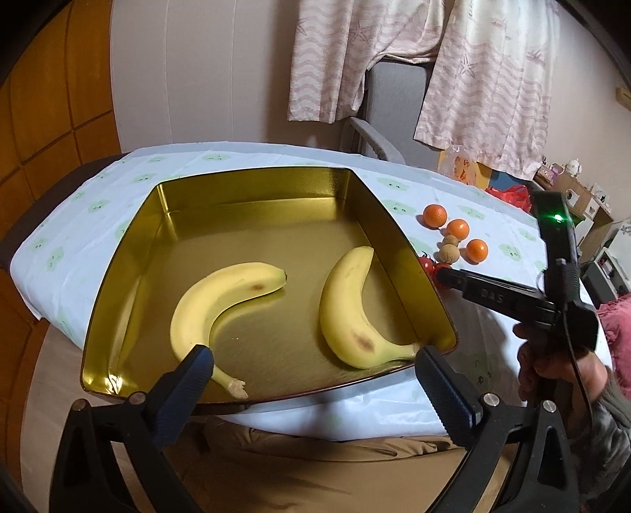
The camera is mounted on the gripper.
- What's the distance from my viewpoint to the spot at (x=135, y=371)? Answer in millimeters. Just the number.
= 152
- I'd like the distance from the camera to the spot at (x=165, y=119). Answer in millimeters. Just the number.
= 1002
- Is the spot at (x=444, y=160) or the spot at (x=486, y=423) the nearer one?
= spot at (x=486, y=423)
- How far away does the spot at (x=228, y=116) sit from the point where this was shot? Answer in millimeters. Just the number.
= 1063
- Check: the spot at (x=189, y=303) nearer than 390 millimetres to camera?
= yes
